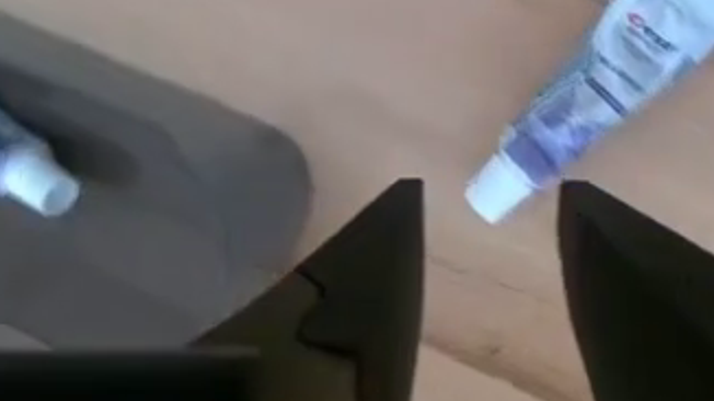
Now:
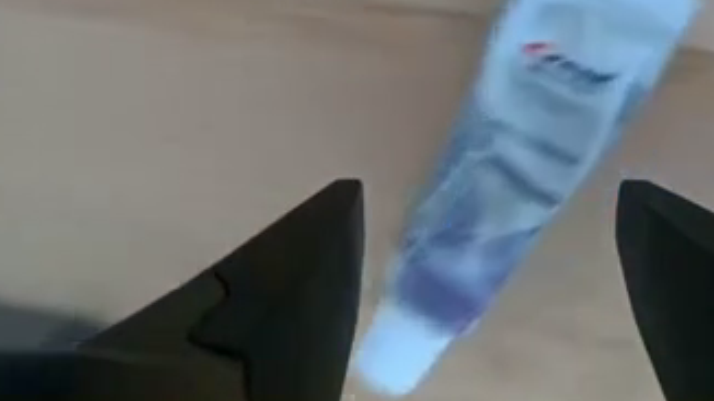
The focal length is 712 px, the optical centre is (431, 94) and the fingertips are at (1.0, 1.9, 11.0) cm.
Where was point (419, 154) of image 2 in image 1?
[537, 73]
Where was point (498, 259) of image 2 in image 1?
[580, 139]
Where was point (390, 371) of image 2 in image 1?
[489, 206]
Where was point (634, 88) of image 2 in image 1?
[687, 58]
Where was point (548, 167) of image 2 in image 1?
[624, 89]
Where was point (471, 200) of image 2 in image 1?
[571, 99]
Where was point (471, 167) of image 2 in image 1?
[575, 81]
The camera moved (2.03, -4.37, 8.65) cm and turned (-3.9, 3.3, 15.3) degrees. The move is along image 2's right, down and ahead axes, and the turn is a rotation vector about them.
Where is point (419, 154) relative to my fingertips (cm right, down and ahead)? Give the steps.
Match in image 1: (537, 73)
Lens distortion: small
Without the rotation = (537, 73) rotated by (3.9, -3.3, -15.3) degrees = (481, 3)
Shift in y = 3 - 154 = -151 px
Pixels from centre = 3 - 94 = -91 px
Depth = (focal length * move down - pixels from centre * move ahead) / shift = (712 * (-4.37) - (-91) * 8.65) / (-151) = (-3111.44 - (-787.15)) / (-151) = -2324.29 / (-151) = 15.4 cm
Right of the camera = (x - centre x) * depth / focal length = (419 - 431) * 15.4 / 712 = -0.3 cm
Down from the camera = (y - centre y) * depth / focal length = (154 - 94) * 15.4 / 712 = 1.3 cm
Offset = (right, down, depth) - fingertips = (-0.3, 1.3, 15.4) - (1.0, 1.9, 11.0) = (-1.3, -0.6, 4.4) cm
Between the fingers? no
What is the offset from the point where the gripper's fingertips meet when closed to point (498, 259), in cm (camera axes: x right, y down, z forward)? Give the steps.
Match in image 1: (580, 139)
Lens distortion: small
Without the rotation = (580, 139) rotated by (3.9, -3.3, -15.3) degrees = (538, 56)
Shift in y = 56 - 259 = -203 px
Pixels from centre = 56 - 94 = -38 px
Depth = (focal length * move down - pixels from centre * move ahead) / shift = (712 * (-4.37) - (-38) * 8.65) / (-203) = (-3111.44 - (-328.7)) / (-203) = -2782.74 / (-203) = 13.7 cm
Right of the camera = (x - centre x) * depth / focal length = (498 - 431) * 13.7 / 712 = 1.3 cm
Down from the camera = (y - centre y) * depth / focal length = (259 - 94) * 13.7 / 712 = 3.2 cm
Offset = (right, down, depth) - fingertips = (1.3, 3.2, 13.7) - (1.0, 1.9, 11.0) = (0.3, 1.3, 2.7) cm
Between the fingers? no
